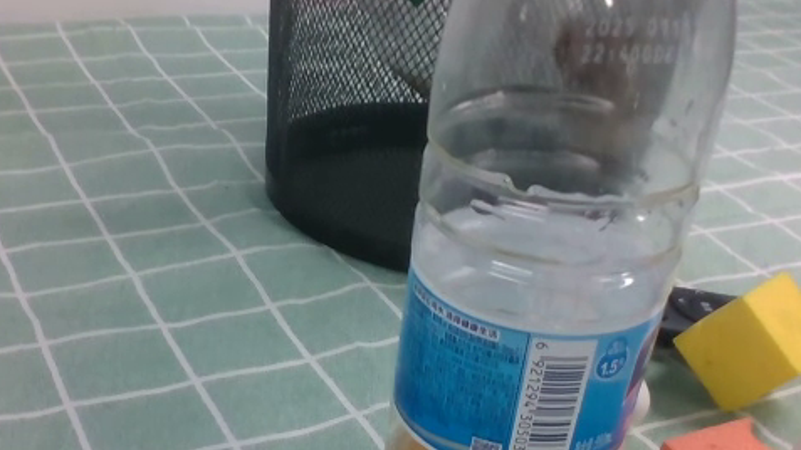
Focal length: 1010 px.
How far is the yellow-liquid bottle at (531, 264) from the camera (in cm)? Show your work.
Physical span ≈ 6.0 cm
Edge pixels: (412, 238), (668, 295)
Span in pixels = √((668 - 412)² + (295 - 238)²) = 262 px
Depth = focal length · physical span / span in pixels = 1010 · 6.0 / 262 = 23.1 cm
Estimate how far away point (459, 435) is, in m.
0.250
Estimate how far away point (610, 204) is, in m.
0.215
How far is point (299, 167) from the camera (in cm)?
49.6
